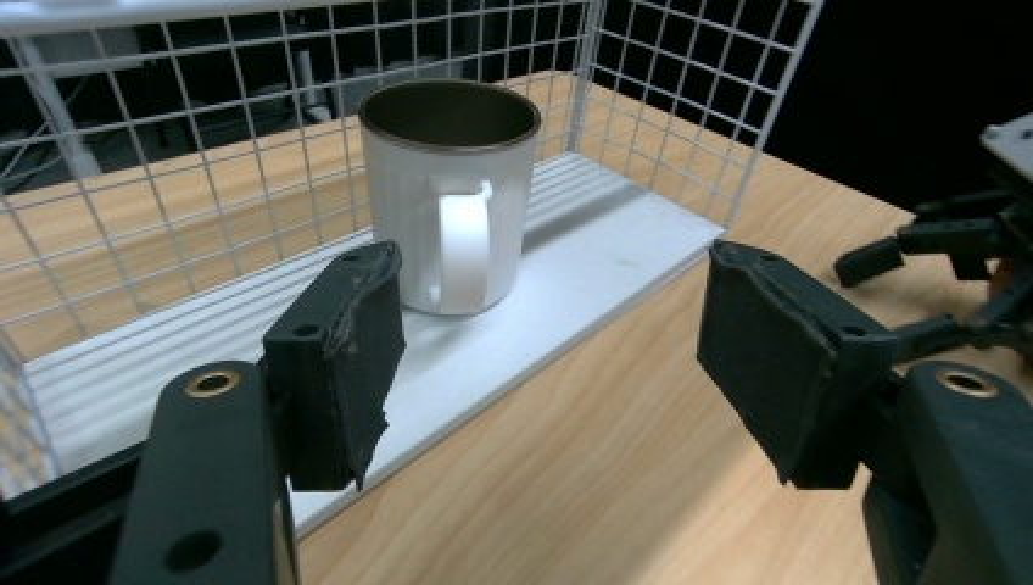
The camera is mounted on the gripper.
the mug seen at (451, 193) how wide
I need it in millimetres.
77 millimetres

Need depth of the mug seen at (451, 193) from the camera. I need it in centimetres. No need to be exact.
22 centimetres

